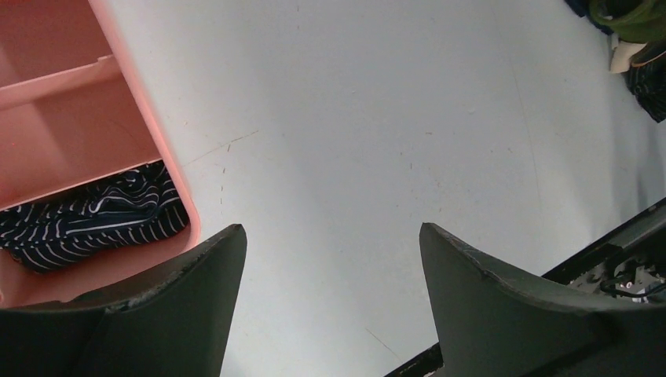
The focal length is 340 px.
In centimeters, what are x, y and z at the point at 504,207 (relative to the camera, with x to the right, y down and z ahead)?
(19.9, 2.2, 39.5)

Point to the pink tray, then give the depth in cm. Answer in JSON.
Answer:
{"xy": [63, 126], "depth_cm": 23.9}

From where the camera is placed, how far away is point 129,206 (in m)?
0.208

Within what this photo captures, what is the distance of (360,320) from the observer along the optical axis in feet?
1.189

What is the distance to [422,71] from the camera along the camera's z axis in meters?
0.326

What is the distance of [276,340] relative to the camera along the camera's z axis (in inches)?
13.20

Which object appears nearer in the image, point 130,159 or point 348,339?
point 130,159

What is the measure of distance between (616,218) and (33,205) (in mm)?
632

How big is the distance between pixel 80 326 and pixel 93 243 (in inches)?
7.67

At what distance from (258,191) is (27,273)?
163 mm

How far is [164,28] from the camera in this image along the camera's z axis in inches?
9.91

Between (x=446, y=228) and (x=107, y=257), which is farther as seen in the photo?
(x=446, y=228)

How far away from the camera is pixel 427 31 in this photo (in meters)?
0.319

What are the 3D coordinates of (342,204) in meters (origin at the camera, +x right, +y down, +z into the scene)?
(0.006, 0.015, 0.327)

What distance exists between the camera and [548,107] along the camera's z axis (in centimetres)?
38.6

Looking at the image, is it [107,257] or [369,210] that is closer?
[107,257]

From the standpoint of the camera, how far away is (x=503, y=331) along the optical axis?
7.6 cm

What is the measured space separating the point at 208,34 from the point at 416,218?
258mm
